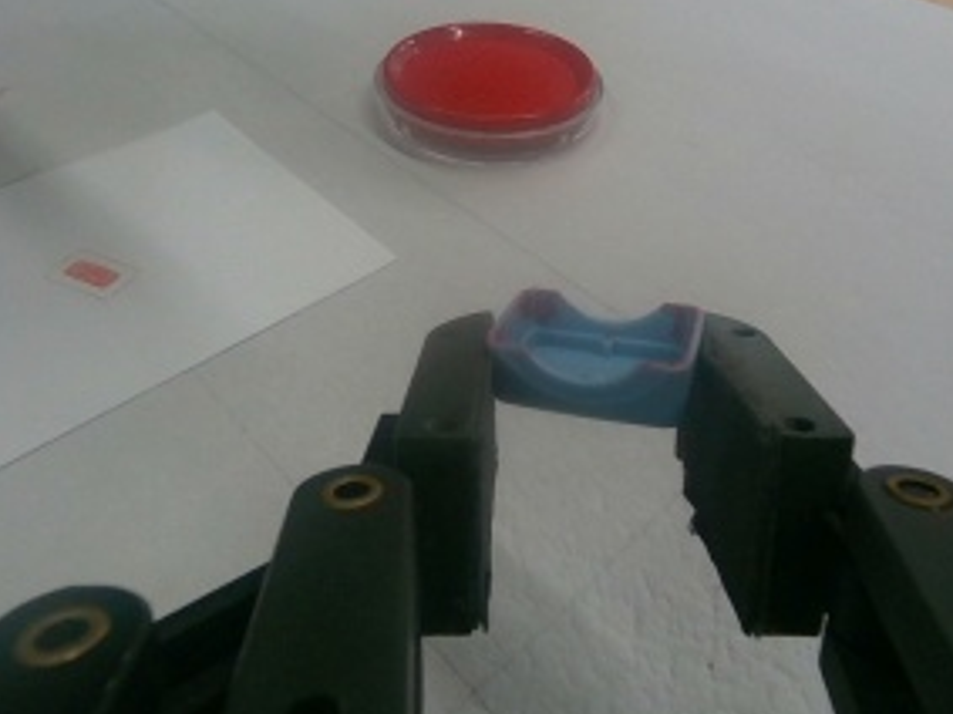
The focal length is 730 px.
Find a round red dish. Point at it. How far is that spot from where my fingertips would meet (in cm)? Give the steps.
Where the fingertips would meet: pixel (582, 375), depth ~ 11.2 cm
Round red dish: pixel (486, 89), depth ~ 25.1 cm
Ahead = object depth - fingertip depth = 25.1 - 11.2 = 13.9 cm
Right of the fingertips ~ -2.2 cm
Down from the fingertips ~ -9.0 cm
Distance = sqrt(ahead**2 + right**2 + down**2) = sqrt(13.9**2 + (-2.2)**2 + (-9.0)**2) = 16.7 cm
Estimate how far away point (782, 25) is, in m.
0.33
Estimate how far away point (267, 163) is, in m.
0.23
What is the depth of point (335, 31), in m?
0.30
